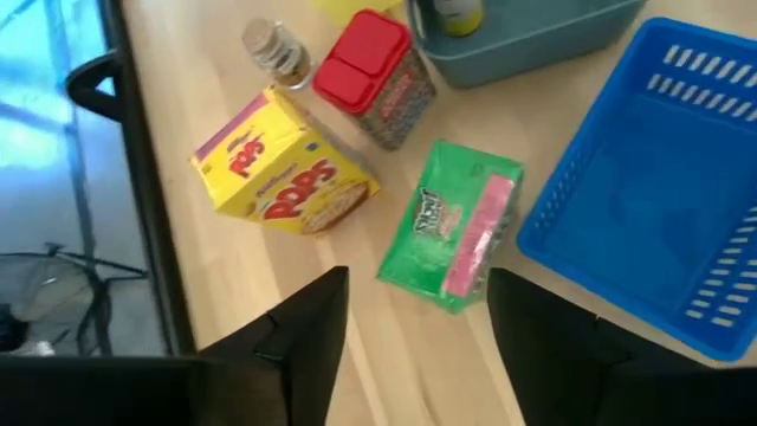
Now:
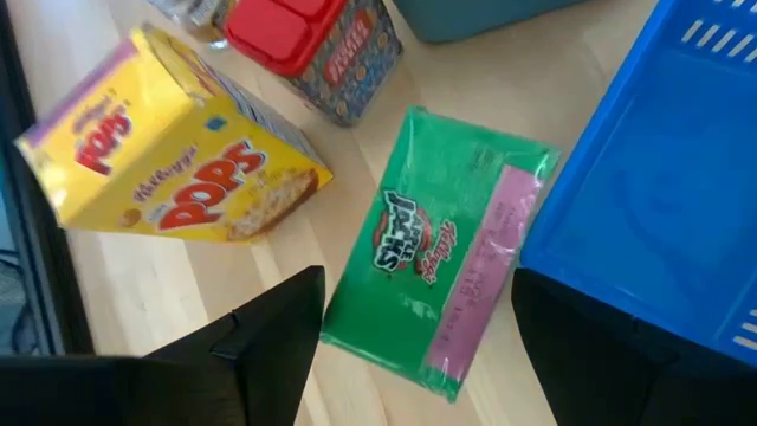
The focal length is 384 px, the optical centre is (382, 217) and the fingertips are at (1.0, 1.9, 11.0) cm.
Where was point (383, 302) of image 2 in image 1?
[417, 252]
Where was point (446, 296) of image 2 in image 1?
[454, 249]
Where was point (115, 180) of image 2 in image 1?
[249, 182]
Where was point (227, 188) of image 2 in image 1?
[309, 192]
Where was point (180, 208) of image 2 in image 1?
[278, 205]
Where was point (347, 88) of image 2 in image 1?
[394, 121]
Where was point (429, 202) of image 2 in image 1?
[446, 194]
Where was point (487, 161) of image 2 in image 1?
[481, 170]
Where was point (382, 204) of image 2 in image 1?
[418, 195]
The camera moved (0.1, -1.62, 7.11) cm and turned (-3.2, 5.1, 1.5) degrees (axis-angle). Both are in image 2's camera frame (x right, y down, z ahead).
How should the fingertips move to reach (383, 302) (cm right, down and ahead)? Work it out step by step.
Same point in image 1: (417, 252)
Lens distortion: small
Without the rotation = (417, 252) rotated by (3.2, -5.1, -1.5) degrees = (383, 230)
Shift in y = 230 - 302 = -72 px
Pixels from centre = 230 - 217 = 13 px
Depth = (focal length * move down - pixels from centre * move ahead) / shift = (384 * (-1.62) - 13 * 7.11) / (-72) = (-622.08 - 92.43) / (-72) = -714.51 / (-72) = 9.9 cm
Right of the camera = (x - centre x) * depth / focal length = (383 - 382) * 9.9 / 384 = 0.0 cm
Down from the camera = (y - centre y) * depth / focal length = (302 - 217) * 9.9 / 384 = 2.2 cm
From the fingertips = (right, down, depth) - fingertips = (0.0, 2.2, 9.9) - (1.0, 1.9, 11.0) = (-1.0, 0.3, -1.1) cm
Between the fingers? yes
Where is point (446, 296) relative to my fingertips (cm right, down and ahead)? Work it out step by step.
Same point in image 1: (454, 249)
Lens distortion: small
Without the rotation = (454, 249) rotated by (3.2, -5.1, -1.5) degrees = (419, 226)
Shift in y = 226 - 296 = -70 px
Pixels from centre = 226 - 217 = 9 px
Depth = (focal length * move down - pixels from centre * move ahead) / shift = (384 * (-1.62) - 9 * 7.11) / (-70) = (-622.08 - 63.99) / (-70) = -686.07 / (-70) = 9.8 cm
Right of the camera = (x - centre x) * depth / focal length = (446 - 382) * 9.8 / 384 = 1.6 cm
Down from the camera = (y - centre y) * depth / focal length = (296 - 217) * 9.8 / 384 = 2.0 cm
From the fingertips = (right, down, depth) - fingertips = (1.6, 2.0, 9.8) - (1.0, 1.9, 11.0) = (0.6, 0.1, -1.2) cm
Between the fingers? yes
